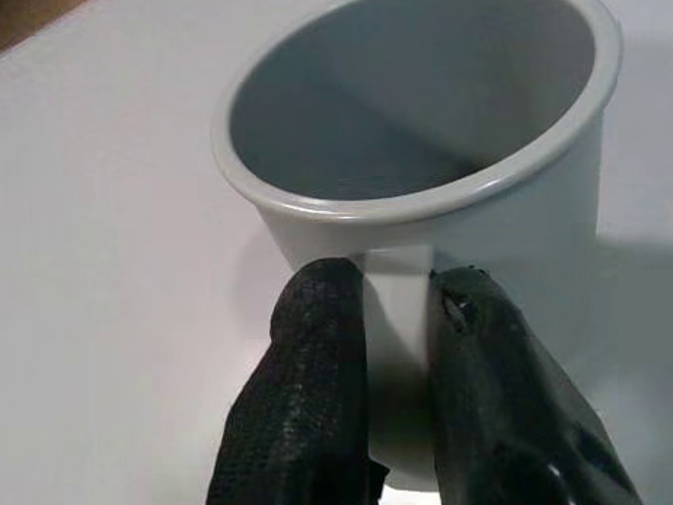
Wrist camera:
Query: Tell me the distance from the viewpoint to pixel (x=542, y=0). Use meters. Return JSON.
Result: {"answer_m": 0.119}
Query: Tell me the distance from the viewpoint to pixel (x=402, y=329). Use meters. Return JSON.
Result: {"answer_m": 0.089}
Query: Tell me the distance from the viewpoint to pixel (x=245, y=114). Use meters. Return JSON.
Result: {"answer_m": 0.134}
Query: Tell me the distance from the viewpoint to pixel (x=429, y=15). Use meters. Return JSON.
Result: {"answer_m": 0.143}
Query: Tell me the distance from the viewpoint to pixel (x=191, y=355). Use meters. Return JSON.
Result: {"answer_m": 0.228}
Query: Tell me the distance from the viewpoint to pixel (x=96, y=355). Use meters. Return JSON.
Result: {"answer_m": 0.252}
